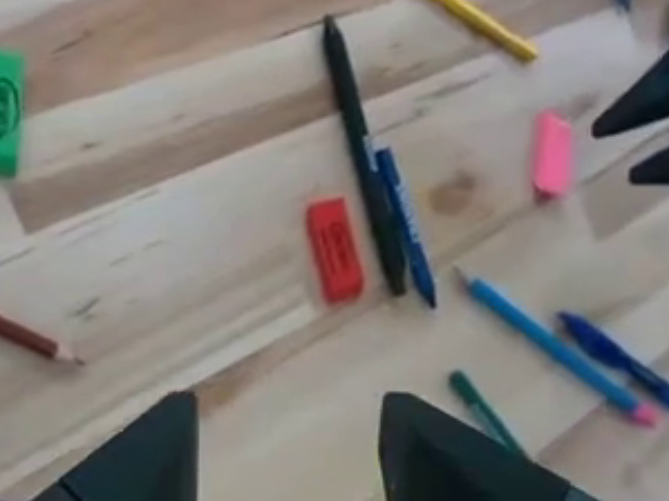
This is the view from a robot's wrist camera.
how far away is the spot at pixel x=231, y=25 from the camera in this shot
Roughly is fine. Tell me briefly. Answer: The spot at pixel x=231, y=25 appears at a camera distance of 14in.
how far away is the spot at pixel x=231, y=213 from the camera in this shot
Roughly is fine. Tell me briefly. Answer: The spot at pixel x=231, y=213 appears at a camera distance of 13in.
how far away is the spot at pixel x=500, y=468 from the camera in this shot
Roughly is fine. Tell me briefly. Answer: The spot at pixel x=500, y=468 appears at a camera distance of 3in.
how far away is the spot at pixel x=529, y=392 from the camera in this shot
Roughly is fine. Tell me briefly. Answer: The spot at pixel x=529, y=392 appears at a camera distance of 17in.
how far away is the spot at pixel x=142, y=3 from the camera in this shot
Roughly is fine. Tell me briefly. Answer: The spot at pixel x=142, y=3 appears at a camera distance of 13in.
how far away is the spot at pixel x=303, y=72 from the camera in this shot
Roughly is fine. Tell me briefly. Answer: The spot at pixel x=303, y=72 appears at a camera distance of 14in.
